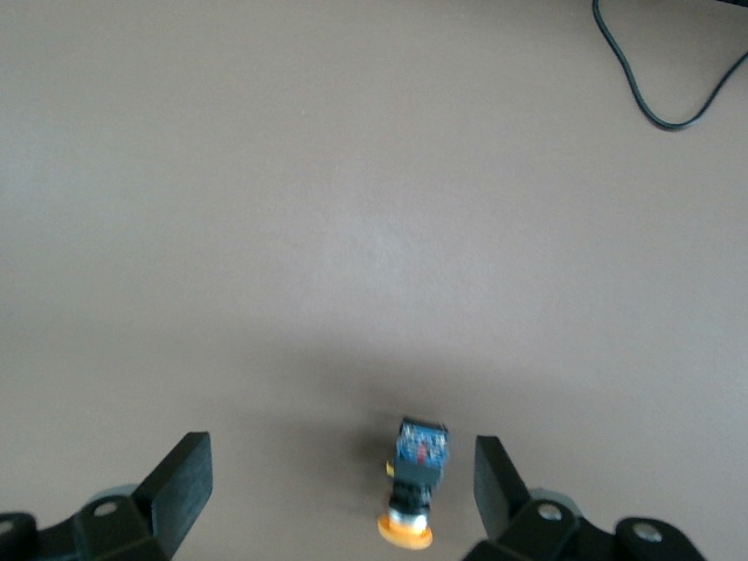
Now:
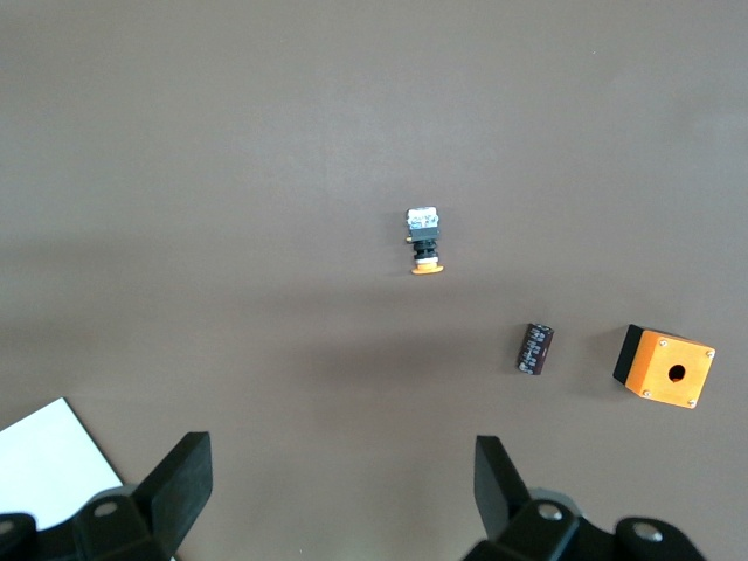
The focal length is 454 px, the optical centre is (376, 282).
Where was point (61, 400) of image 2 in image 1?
out of view
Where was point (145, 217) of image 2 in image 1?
[14, 286]
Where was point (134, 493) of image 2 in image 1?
on the gripper
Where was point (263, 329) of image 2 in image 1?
hidden
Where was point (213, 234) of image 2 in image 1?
[99, 345]
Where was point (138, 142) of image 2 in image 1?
[52, 179]
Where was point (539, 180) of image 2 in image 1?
[630, 440]
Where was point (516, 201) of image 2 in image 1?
[582, 461]
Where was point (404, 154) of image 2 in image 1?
[428, 328]
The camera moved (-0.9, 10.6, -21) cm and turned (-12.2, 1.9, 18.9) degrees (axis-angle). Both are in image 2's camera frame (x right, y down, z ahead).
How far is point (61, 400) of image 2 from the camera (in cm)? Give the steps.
Match in image 1: out of view, so can't triangulate
Depth by eye ≈ 59.3 cm
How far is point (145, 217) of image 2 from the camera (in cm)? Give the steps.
Match in image 1: (14, 286)
Lens distortion: small
Without the rotation = (14, 286) rotated by (12.2, -1.9, -18.9) degrees = (-3, 312)
Disparity in x = -3 − 145 = -148 px
Pixels from centre = -3 − 376 = -379 px
Depth = (focal length × move right − pixels from centre × move ahead) ÷ disparity = (454 × (-0.9) − (-379) × (-21)) ÷ (-148) = (-408.6 − 7959) ÷ (-148) = -8367.6 ÷ (-148) = 56.5 cm
